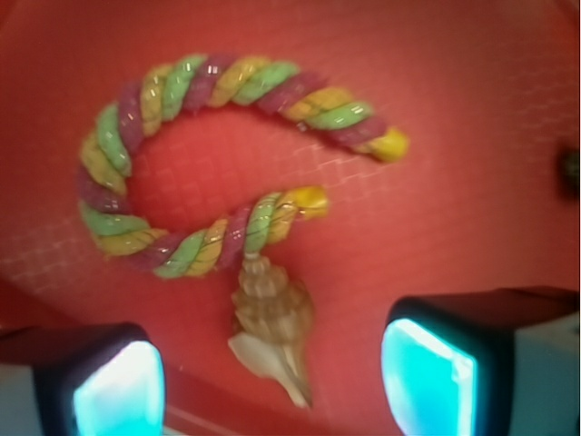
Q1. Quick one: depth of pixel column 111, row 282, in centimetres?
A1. 11.4 centimetres

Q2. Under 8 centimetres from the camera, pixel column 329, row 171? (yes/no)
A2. no

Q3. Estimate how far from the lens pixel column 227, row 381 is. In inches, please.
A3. 5.0 inches

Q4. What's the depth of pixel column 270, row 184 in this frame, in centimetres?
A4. 11.5 centimetres

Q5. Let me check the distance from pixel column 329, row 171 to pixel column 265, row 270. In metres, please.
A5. 0.047 metres

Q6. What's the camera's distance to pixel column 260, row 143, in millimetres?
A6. 112 millimetres

